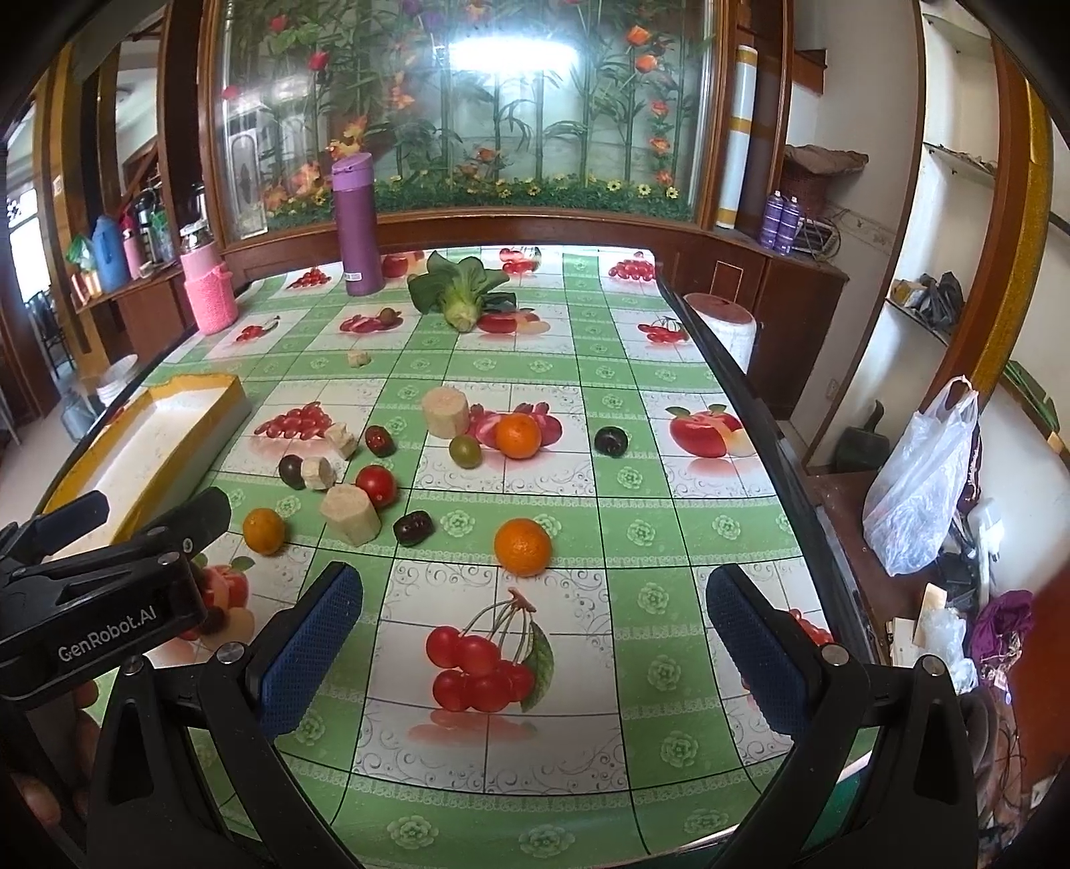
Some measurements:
Measured from the camera, the closer of the orange at pixel column 521, row 544 and the purple flask at pixel column 351, row 176 is the orange.
The span of the orange at pixel column 521, row 544 from edge to edge is 0.033 m.
